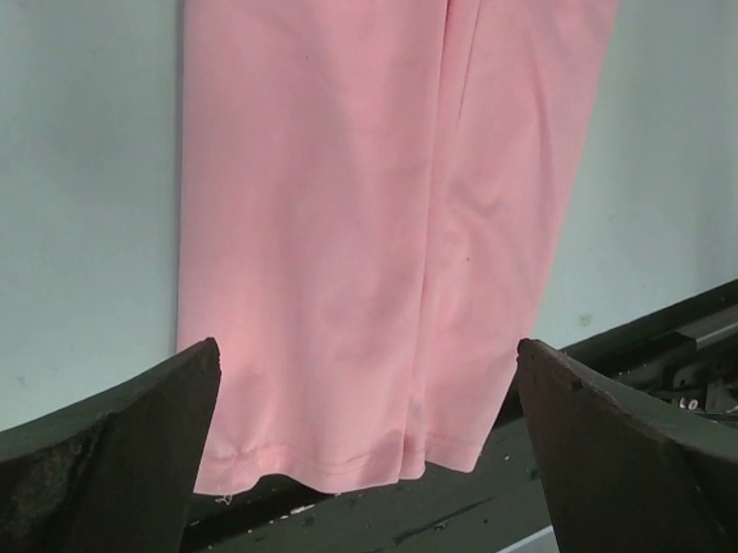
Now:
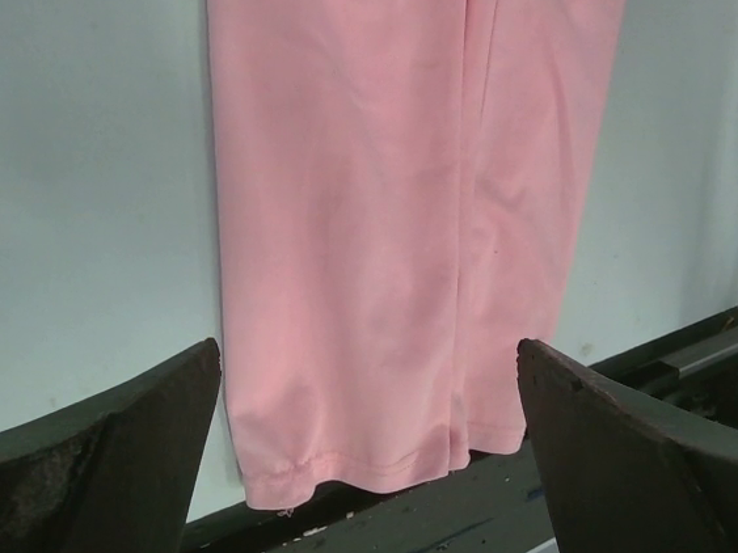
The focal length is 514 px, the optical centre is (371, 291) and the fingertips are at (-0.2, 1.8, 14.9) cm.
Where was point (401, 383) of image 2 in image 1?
[356, 380]
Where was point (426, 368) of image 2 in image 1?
[384, 368]
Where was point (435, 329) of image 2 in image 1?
[396, 329]
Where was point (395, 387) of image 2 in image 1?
[349, 383]
